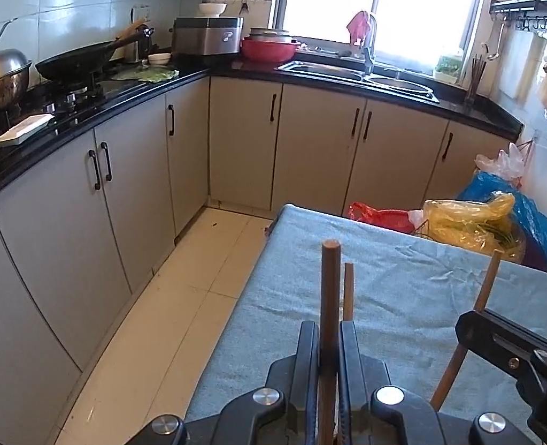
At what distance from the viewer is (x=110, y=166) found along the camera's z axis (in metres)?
0.945

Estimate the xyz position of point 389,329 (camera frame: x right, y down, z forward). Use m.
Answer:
(0.143, 0.134, 0.376)

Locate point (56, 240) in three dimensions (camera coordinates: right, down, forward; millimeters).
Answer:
(-609, 35, 770)

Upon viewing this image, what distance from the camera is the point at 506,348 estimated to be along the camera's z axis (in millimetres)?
108

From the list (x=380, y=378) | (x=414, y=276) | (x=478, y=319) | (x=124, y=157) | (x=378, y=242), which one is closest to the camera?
(x=380, y=378)

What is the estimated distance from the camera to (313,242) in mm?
505

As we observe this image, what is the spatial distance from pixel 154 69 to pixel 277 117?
0.605m

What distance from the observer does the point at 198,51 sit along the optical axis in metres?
1.305

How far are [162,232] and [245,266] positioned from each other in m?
0.407

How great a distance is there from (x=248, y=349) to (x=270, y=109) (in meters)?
1.277

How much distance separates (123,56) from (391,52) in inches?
58.72

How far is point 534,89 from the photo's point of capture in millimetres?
995

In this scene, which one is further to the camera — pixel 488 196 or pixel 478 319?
pixel 488 196

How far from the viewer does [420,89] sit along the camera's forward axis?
140.0 cm

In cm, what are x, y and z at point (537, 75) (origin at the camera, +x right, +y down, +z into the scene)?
(108.4, -67.3, 96.4)

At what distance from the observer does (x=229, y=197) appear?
1787mm

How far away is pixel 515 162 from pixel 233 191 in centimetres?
136.6

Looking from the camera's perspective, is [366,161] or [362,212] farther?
[366,161]

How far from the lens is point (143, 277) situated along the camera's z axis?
51.18 inches

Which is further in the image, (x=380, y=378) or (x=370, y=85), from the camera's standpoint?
(x=370, y=85)

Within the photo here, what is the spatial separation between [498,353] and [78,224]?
3.312ft

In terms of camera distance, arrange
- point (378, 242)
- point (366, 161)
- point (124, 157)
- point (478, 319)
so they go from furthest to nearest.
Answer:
point (366, 161), point (124, 157), point (378, 242), point (478, 319)

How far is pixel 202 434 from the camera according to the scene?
0.225 feet
